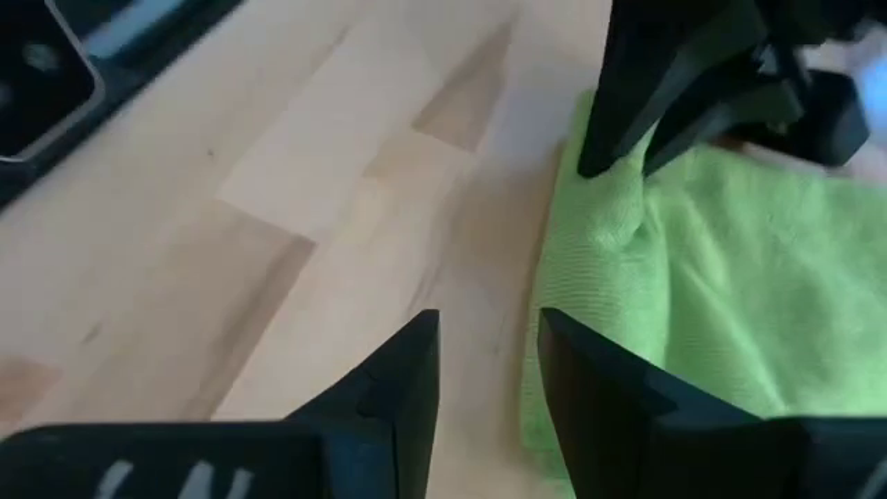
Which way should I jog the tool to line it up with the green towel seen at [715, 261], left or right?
Right, as far as I can tell.
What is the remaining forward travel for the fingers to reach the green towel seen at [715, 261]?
Roughly 0.080 metres ahead of the tips.
